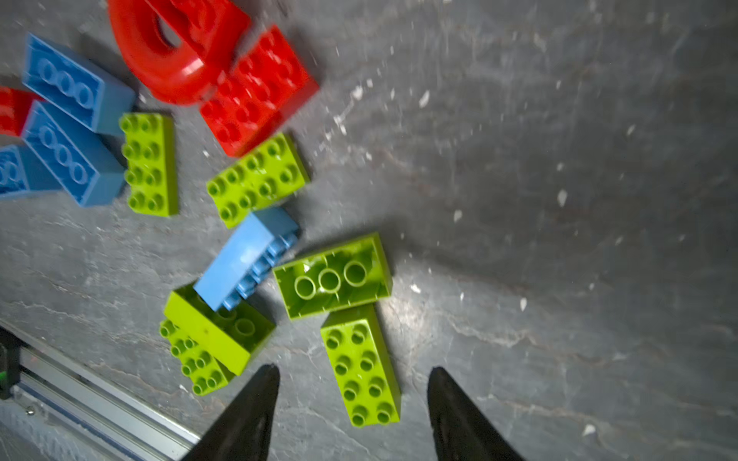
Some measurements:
Suppose the frame were flipped horizontally; would the blue lego near x=252, y=252 then be leftward of the blue brick near x=83, y=165?
yes
If a detector's box for the blue lego near x=252, y=252 landed squarely on the blue brick near x=83, y=165, is the box displaced to the left or right of where it belongs?
left
Would the lime green brick near x=147, y=149 be left of centre in a horizontally flipped copy of this image?
no
